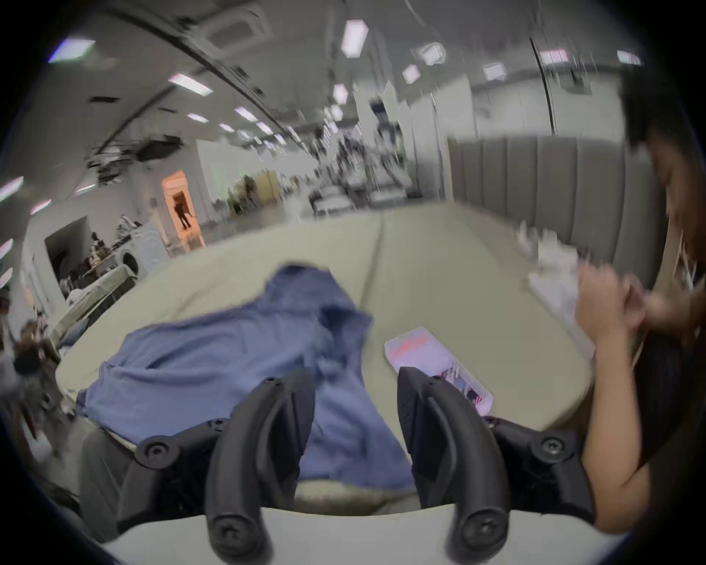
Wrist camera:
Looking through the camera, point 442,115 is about 229.3 centimetres away.
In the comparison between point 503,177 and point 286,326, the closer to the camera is point 286,326.
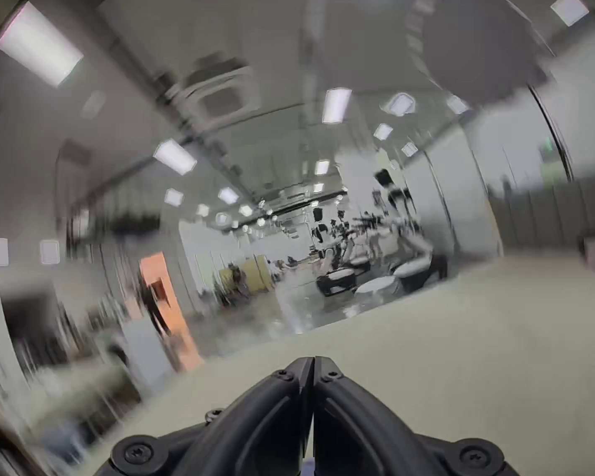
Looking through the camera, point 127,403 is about 132.3 centimetres away.
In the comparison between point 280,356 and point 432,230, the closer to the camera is point 280,356.
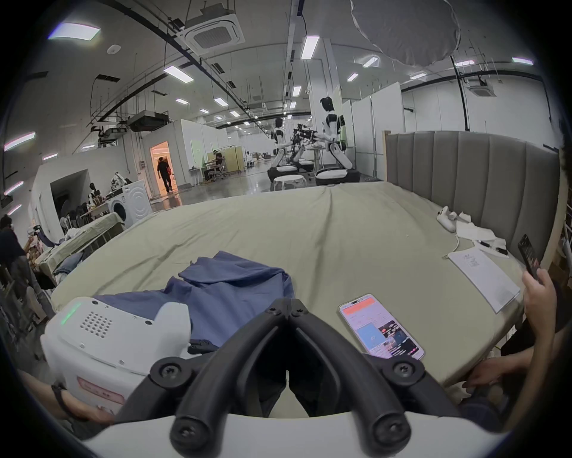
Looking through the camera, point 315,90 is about 468.3 centimetres away.
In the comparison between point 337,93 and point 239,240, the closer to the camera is point 239,240.
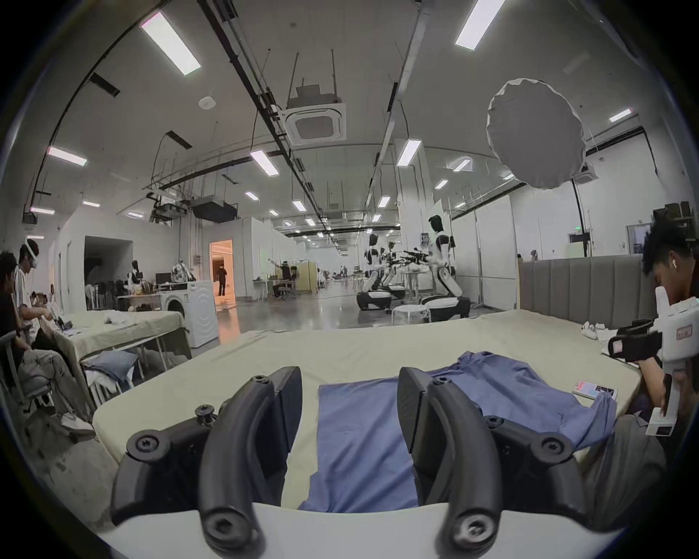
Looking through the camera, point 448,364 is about 64.1 centimetres away.
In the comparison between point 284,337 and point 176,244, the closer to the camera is point 284,337.
